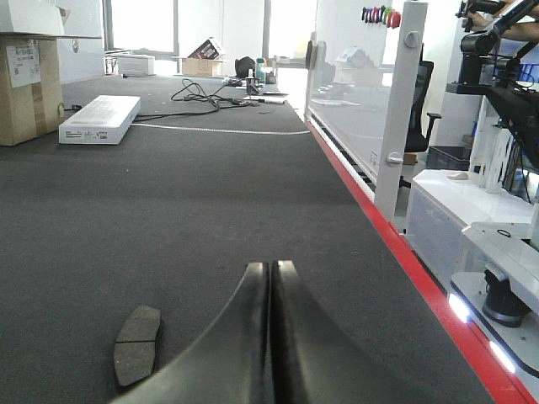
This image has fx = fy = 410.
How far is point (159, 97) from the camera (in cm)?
202.7
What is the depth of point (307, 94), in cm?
190.0
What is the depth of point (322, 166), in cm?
100.1
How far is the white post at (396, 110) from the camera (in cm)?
76.7
